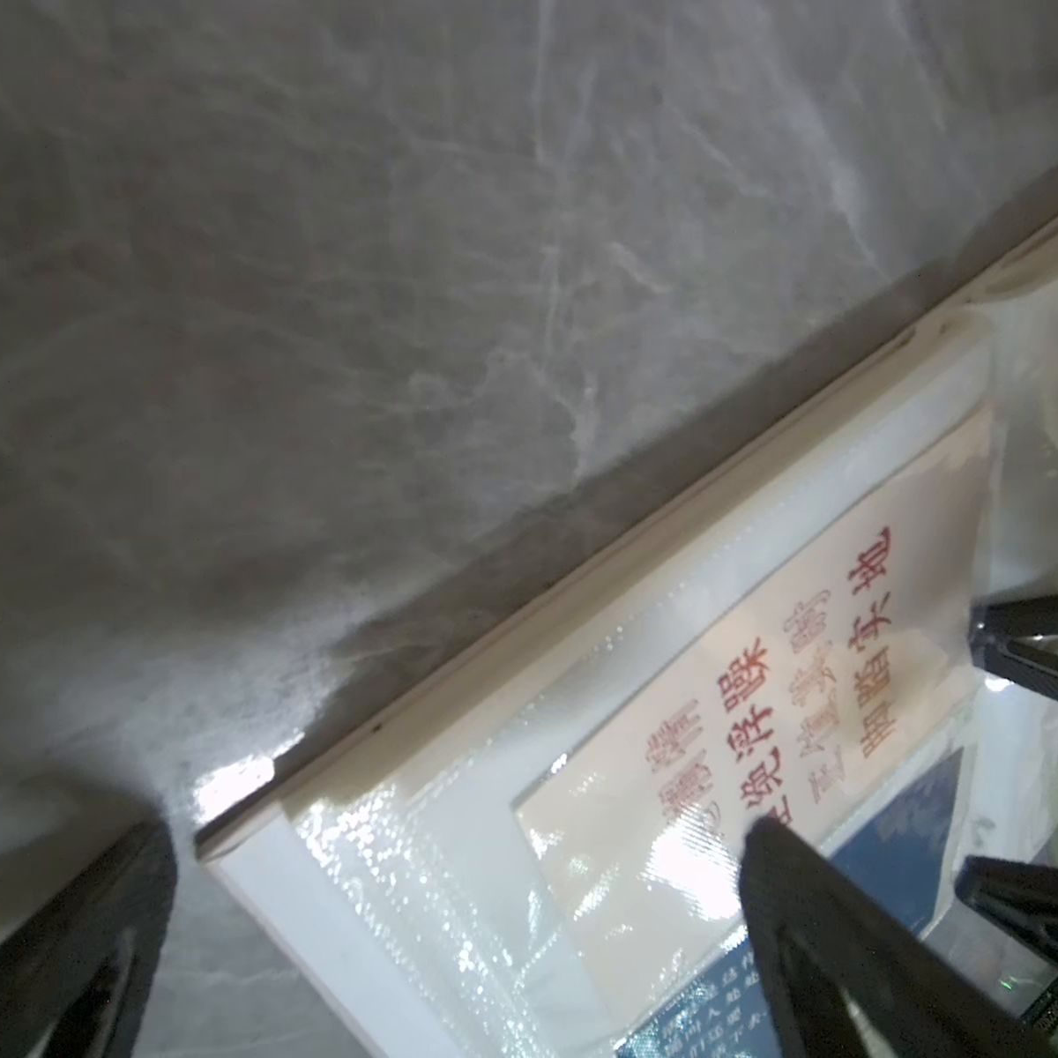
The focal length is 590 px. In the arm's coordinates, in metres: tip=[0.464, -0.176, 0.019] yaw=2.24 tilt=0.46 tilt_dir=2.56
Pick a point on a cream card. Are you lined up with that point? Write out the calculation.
Cream card: pixel (780, 718)
Spot straight below the gripper: (406, 776)
Offset right in the image ≈ 0.105 m
Offset up in the image ≈ -0.018 m (measured parallel to the ground, though from here the point appears above the landing spot)
Image right, in the arm's axes = (cos(yaw), sin(yaw)) = (cos(2.24), sin(2.24)) = (-0.620, 0.784)
Image up, in the arm's axes = (-sin(yaw), cos(yaw)) = (-0.784, -0.620)
Move = offset right × image right + offset up × image up = 0.105 × (-0.620, 0.784) + (-0.018) × (-0.784, -0.620) = (-0.051, 0.093) m
Target = tip + move = (0.464, -0.176) + (-0.051, 0.093) = (0.413, -0.083) m
Length of the move = √((-0.051)² + 0.093²) = 0.106 m
Lined up (within 0.02 m)? 0.106 ≥ 0.02, so no
